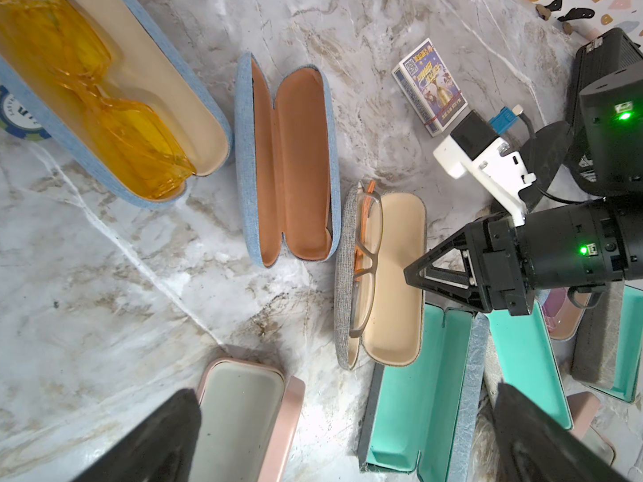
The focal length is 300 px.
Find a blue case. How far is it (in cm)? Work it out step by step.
Position in the image: (287, 161)
Opposite edges: (280, 83), (294, 255)
Apparent size = √((294 - 280)² + (255 - 83)²) = 173 px
True size ≈ 14.7 cm
Depth = focal length × true size / apparent size = 300 × 14.7 / 173 = 25.5 cm
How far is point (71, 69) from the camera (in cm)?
20.1
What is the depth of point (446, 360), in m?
0.304
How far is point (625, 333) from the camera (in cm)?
44.5
